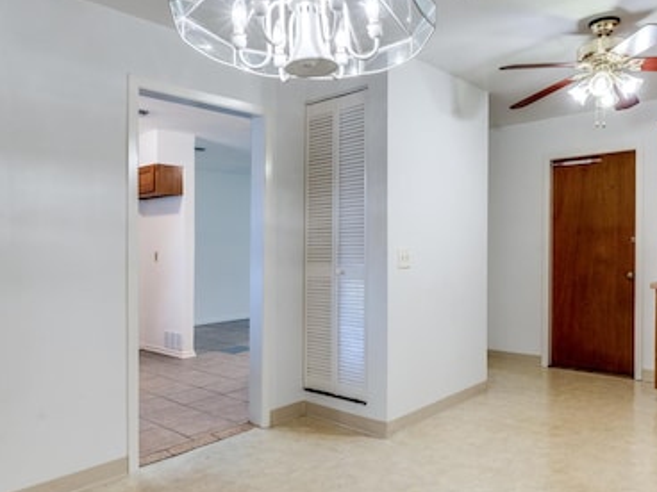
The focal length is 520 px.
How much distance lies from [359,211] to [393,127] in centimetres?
59

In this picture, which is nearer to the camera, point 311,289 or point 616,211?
point 311,289

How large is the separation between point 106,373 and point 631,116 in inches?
185

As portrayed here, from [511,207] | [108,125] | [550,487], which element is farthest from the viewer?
[511,207]

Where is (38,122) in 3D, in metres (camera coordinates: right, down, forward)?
(-1.36, -0.58, 2.73)

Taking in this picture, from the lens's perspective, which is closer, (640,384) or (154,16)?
(154,16)

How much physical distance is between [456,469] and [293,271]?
177 cm

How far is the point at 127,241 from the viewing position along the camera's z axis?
2.98 m

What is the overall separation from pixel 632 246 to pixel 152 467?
14.1ft

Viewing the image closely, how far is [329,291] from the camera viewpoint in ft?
12.0

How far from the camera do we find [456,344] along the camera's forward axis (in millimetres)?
3890

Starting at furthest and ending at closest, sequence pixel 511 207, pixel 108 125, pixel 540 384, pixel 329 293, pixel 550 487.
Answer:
pixel 511 207 > pixel 540 384 > pixel 329 293 > pixel 108 125 > pixel 550 487

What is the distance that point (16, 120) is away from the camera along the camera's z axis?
268cm

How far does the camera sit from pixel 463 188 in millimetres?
4023

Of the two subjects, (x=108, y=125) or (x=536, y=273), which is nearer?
(x=108, y=125)

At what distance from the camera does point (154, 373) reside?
5.35m

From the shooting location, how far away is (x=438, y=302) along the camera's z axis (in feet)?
12.2

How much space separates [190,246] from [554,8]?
15.1 ft

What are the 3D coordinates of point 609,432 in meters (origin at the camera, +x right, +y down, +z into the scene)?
(1.87, 1.24, 3.14)

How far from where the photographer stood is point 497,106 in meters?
4.72

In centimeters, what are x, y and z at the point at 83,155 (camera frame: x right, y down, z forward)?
(-122, -44, 285)

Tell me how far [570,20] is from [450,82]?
1092 mm

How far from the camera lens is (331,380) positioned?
11.8ft
